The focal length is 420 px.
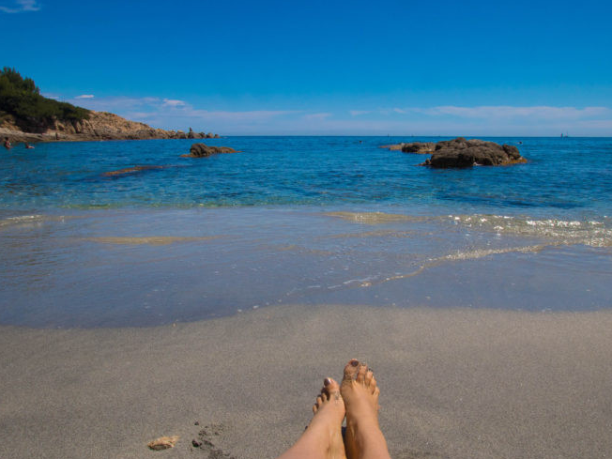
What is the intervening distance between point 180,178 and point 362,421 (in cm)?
1605

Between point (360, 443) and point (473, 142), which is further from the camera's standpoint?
point (473, 142)

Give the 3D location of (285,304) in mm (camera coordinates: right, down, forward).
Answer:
(-170, 673, 3697)

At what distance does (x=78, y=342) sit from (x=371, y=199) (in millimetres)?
9349

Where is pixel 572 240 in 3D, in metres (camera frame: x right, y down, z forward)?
(4.06, 0.18, 6.22)

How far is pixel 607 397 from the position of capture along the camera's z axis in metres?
2.24

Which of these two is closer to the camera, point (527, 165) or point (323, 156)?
point (527, 165)

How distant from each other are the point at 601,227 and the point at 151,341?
7.72 m

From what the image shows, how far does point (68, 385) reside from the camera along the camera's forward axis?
2.44m

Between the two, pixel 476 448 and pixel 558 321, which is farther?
pixel 558 321

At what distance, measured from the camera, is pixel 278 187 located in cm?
1457

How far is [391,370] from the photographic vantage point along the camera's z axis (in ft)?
8.60

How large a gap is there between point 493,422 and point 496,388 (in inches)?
13.3

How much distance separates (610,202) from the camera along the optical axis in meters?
10.6

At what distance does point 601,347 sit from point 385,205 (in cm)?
777

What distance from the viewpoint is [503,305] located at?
3.60m

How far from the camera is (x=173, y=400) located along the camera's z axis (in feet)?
7.53

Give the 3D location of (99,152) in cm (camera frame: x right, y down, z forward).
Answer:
(-1746, -648, 3670)

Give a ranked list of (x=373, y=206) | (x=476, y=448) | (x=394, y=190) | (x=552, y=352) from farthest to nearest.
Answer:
(x=394, y=190), (x=373, y=206), (x=552, y=352), (x=476, y=448)

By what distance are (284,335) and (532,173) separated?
63.1 feet

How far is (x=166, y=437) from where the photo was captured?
6.50 feet

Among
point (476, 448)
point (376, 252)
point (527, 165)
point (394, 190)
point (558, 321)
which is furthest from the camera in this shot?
point (527, 165)

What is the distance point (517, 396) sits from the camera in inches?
89.4
